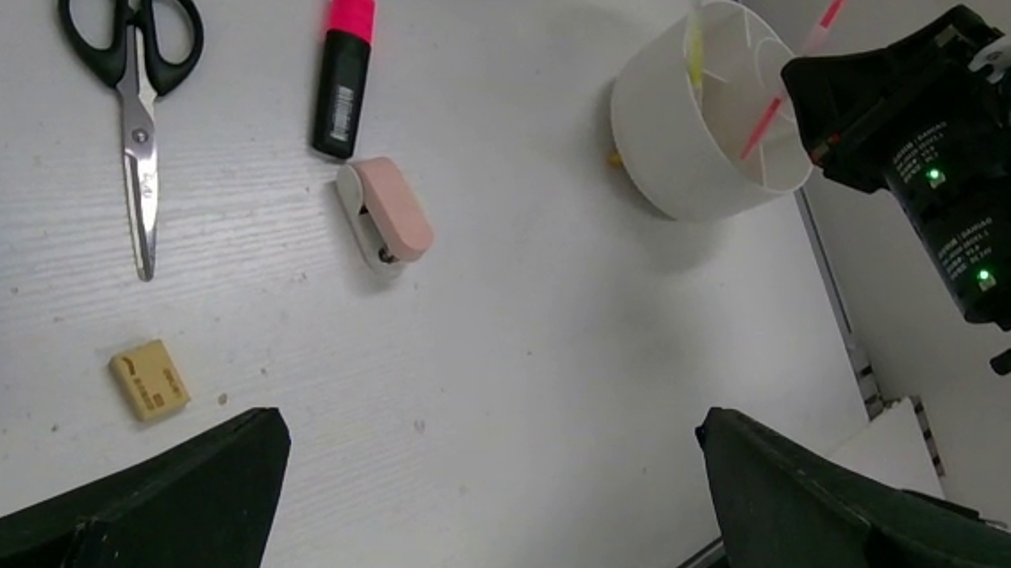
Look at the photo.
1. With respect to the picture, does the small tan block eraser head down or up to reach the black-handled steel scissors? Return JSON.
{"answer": "up"}
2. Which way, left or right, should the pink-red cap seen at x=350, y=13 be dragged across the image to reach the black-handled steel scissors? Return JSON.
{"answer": "left"}
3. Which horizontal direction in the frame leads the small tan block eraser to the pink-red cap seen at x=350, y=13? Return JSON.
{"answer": "right"}
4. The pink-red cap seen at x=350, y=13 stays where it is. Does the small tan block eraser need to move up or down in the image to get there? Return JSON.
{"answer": "up"}
